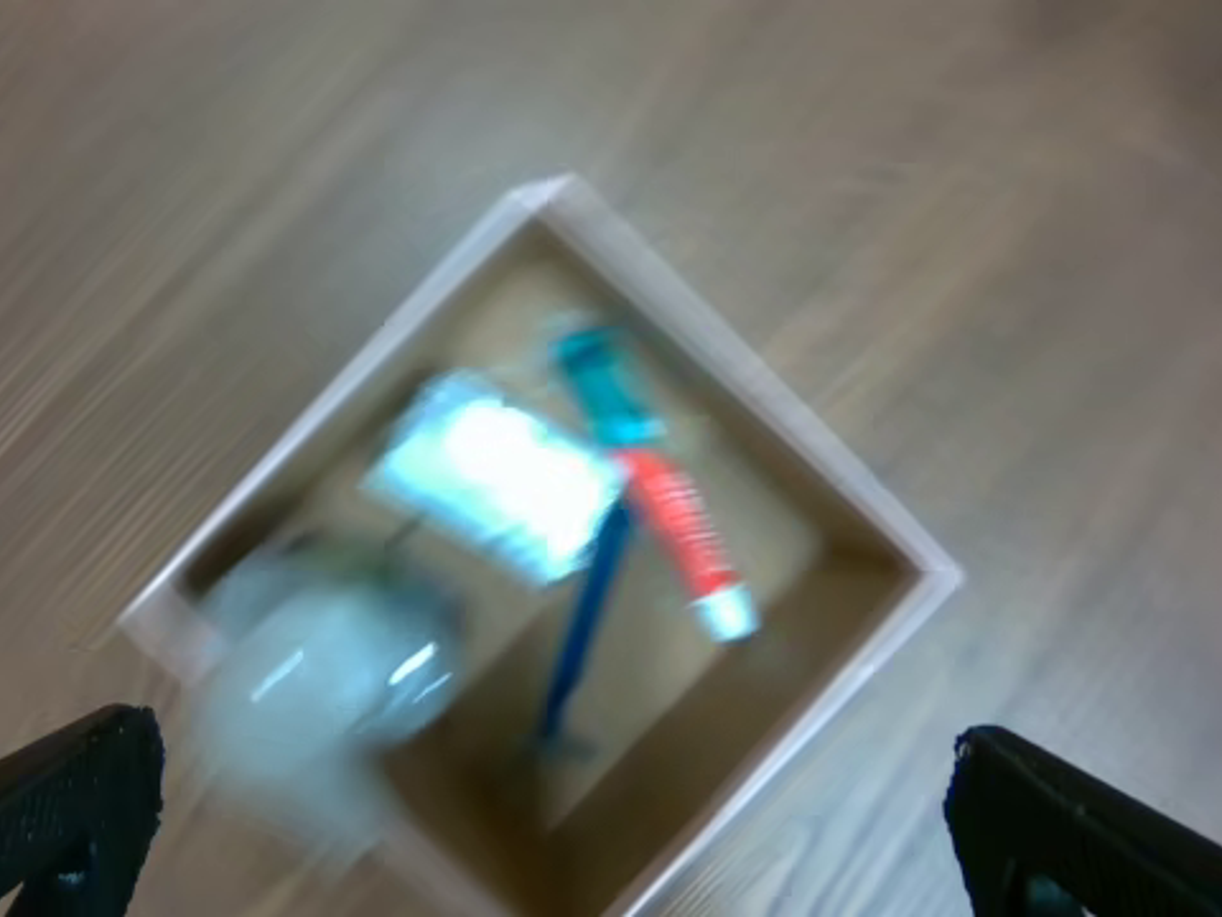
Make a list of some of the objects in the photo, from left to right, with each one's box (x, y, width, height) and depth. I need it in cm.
1. cardboard box: [120, 176, 842, 738]; 34.3 cm
2. blue pen: [537, 499, 94, 245]; 36.6 cm
3. small teal object: [555, 326, 109, 122]; 36.2 cm
4. red tube: [614, 448, 145, 191]; 35.3 cm

